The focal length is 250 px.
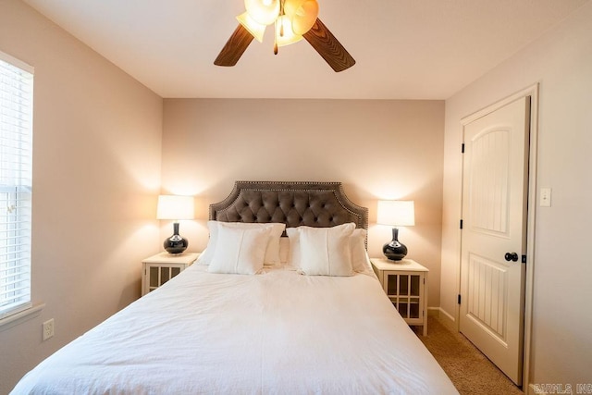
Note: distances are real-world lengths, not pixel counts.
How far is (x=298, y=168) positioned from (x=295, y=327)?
6.51 ft

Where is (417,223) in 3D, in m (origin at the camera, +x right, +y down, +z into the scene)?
(1.44, 0.31, 2.91)

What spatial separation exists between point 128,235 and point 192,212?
0.65 meters

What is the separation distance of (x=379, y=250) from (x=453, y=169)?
1212 mm

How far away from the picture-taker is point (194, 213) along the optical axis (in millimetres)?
2994

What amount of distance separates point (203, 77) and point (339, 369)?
2.64m

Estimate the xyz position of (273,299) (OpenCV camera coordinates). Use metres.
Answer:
(-0.15, 0.67, 1.62)

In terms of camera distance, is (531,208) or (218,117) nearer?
(531,208)

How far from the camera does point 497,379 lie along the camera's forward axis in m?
1.91

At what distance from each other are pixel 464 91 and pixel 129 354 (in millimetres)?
3389

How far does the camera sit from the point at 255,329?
1233 mm

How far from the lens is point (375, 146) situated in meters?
2.91

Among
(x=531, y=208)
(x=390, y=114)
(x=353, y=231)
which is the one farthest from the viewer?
(x=390, y=114)

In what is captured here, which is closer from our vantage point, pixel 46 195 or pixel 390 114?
pixel 46 195

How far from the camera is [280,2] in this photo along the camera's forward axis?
1113 millimetres

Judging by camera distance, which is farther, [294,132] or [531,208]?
[294,132]

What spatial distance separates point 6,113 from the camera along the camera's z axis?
1514 mm

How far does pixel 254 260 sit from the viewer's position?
2184mm

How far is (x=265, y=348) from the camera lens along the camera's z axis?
1.08m

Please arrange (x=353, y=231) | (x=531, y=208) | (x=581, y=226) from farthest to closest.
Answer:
(x=353, y=231)
(x=531, y=208)
(x=581, y=226)

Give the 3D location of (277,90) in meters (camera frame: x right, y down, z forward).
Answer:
(-0.20, -1.19, 2.72)

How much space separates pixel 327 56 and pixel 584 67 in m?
1.54

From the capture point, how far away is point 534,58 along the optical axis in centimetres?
179
